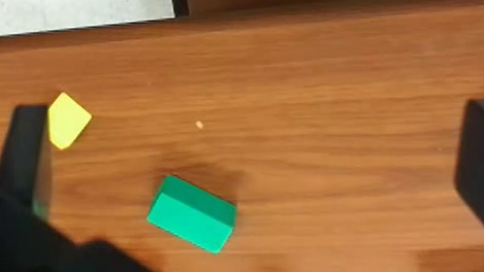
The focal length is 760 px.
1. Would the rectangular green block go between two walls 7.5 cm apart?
Yes.
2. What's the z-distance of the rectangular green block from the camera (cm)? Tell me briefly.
58.1 cm from the camera.
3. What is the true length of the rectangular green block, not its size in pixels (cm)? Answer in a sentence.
It's about 6.3 cm long.
